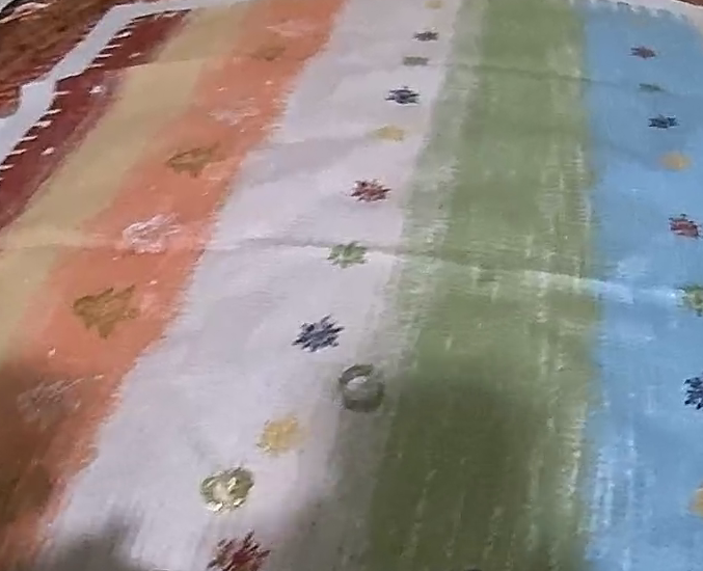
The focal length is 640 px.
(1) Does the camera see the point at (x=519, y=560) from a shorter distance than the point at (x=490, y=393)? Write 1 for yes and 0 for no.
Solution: 1
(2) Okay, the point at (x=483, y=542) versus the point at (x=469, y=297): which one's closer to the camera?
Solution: point at (x=483, y=542)
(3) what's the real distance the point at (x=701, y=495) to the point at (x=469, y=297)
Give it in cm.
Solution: 14.9
